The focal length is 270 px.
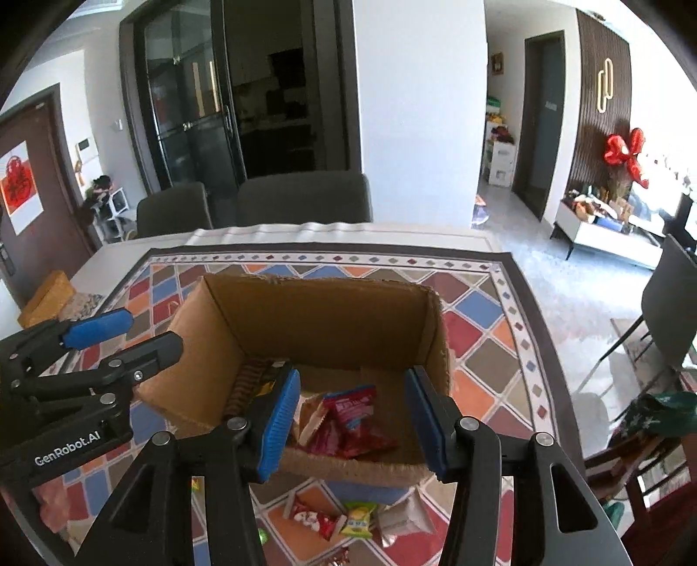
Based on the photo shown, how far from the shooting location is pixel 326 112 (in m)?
1.183

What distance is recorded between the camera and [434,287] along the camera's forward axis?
1.452ft

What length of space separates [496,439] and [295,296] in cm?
20.9

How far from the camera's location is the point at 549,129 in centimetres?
174.4

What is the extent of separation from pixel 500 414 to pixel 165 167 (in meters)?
2.135

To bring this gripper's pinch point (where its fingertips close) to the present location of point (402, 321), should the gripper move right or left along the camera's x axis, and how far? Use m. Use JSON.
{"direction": "right", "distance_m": 0.045}

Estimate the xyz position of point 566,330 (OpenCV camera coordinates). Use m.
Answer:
(1.261, 0.177, 1.213)

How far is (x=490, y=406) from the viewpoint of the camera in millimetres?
280

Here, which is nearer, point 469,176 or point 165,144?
point 469,176

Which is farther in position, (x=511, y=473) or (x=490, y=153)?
(x=490, y=153)

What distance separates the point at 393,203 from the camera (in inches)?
52.35

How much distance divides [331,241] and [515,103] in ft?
11.259

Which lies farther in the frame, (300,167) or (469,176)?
(300,167)

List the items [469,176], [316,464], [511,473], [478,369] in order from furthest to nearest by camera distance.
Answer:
[469,176] > [478,369] > [316,464] > [511,473]

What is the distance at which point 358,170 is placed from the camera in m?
1.225

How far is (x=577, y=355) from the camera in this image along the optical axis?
1.086m

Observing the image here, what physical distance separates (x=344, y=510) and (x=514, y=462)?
0.226m

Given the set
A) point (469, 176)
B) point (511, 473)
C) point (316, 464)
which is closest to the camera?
point (511, 473)

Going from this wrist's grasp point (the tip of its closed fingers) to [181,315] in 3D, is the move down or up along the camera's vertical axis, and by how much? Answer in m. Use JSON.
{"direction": "up", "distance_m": 0.022}

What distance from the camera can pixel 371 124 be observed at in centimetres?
105.2

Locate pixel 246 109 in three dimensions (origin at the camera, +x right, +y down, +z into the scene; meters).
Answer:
(-1.362, -2.450, 2.610)

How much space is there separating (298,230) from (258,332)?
15.03 inches

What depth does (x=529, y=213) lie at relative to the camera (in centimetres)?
231.5

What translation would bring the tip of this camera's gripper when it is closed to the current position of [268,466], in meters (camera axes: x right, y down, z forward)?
(-0.027, 0.013, -0.062)

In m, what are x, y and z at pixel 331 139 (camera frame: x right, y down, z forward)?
(-0.117, -0.885, 1.293)

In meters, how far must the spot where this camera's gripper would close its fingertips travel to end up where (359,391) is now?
0.154

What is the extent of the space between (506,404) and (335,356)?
223mm
